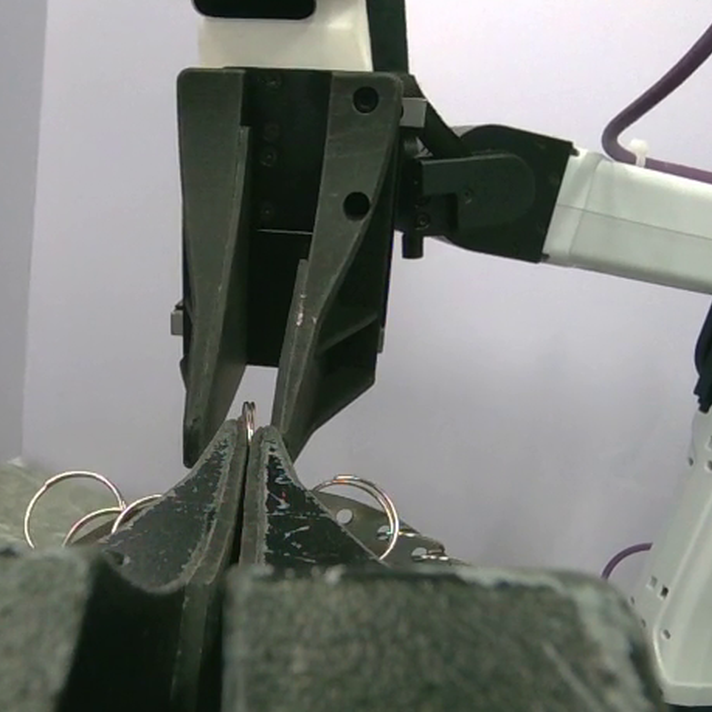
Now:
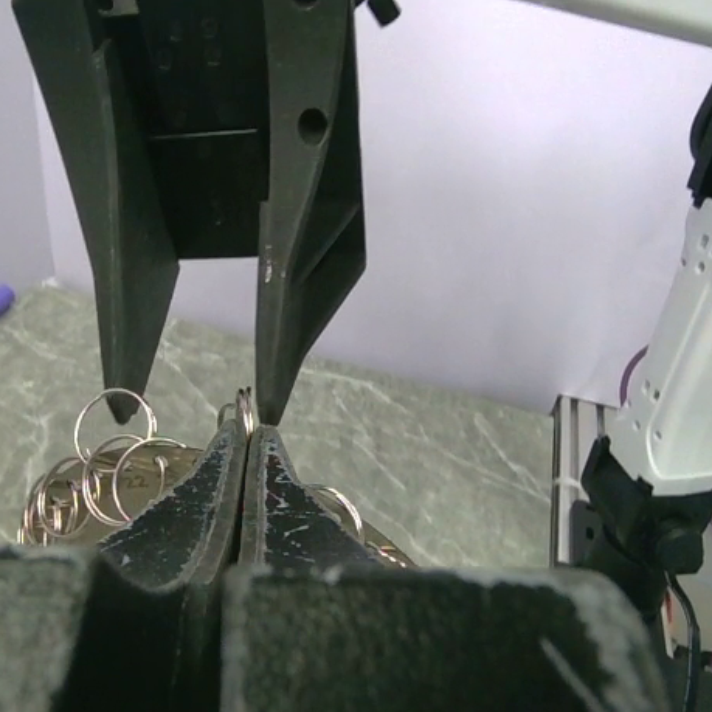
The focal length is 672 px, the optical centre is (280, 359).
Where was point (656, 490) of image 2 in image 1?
[666, 697]
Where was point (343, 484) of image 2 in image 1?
hidden
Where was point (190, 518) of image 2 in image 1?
on the gripper
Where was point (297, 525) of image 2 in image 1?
on the gripper
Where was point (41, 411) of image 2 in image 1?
out of view
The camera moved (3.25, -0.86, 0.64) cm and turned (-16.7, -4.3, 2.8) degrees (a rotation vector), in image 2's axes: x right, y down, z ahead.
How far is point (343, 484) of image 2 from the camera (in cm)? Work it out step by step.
Match in image 1: hidden, so can't triangulate
Estimated depth ≈ 65.1 cm
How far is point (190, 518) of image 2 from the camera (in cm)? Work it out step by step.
Match in image 1: it moves with the camera, so can't triangulate
Estimated depth ≈ 9.0 cm
